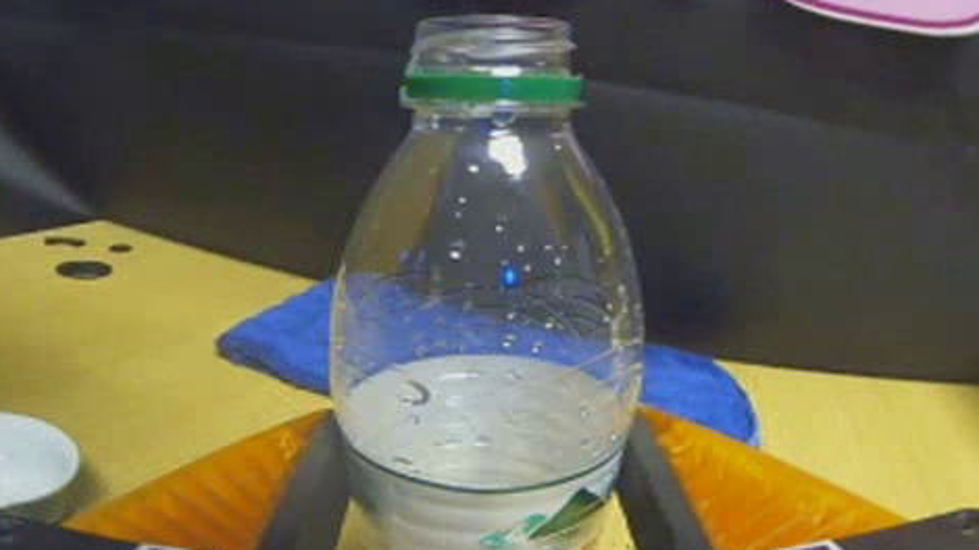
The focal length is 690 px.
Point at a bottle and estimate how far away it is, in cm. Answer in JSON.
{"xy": [484, 301], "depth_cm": 11.4}
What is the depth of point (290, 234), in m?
0.675
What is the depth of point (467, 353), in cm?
11.5
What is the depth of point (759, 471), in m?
0.113
